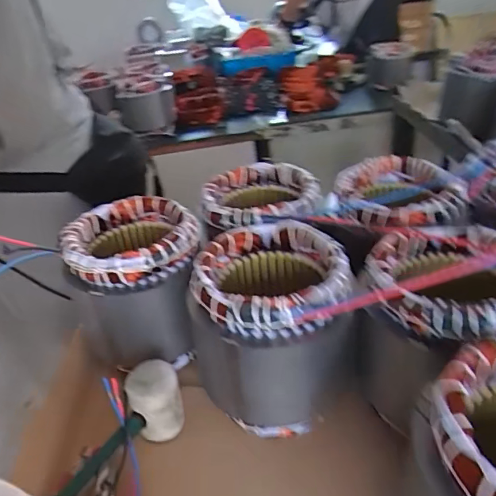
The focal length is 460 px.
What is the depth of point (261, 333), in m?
0.386
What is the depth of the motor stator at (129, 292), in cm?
52.4
